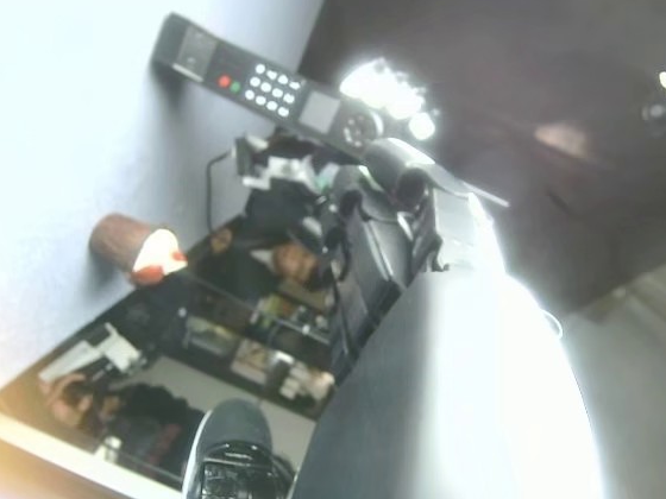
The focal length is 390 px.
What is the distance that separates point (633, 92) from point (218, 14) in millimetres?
699

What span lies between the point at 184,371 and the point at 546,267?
0.83 m

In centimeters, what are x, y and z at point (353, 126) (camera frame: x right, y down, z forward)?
(1.7, -9.8, 31.7)

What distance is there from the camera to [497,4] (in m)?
0.67

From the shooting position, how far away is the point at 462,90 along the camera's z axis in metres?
0.76

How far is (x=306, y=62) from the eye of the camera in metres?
0.82

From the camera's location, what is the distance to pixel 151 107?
14.80 inches

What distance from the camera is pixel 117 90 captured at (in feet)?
1.05

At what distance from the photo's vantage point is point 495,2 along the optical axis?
669 mm

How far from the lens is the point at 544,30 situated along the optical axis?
671 mm

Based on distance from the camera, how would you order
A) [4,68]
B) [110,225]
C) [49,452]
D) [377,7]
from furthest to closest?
[377,7] > [49,452] > [110,225] > [4,68]

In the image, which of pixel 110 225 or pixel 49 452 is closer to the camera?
pixel 110 225

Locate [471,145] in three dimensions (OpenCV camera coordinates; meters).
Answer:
(0.288, -0.216, 0.817)

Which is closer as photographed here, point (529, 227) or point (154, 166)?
point (154, 166)

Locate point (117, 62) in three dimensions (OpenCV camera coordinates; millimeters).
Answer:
(-161, -140, 306)

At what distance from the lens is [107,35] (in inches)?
11.21

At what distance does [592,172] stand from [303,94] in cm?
70.7

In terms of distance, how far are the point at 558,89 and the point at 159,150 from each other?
68.5 centimetres

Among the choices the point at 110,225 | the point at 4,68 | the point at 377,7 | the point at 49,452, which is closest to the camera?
the point at 4,68

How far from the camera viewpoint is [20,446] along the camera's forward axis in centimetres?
51.1

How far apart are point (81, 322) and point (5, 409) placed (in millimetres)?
215

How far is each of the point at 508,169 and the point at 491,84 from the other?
17.6 cm

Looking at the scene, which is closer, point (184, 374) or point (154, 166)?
point (154, 166)
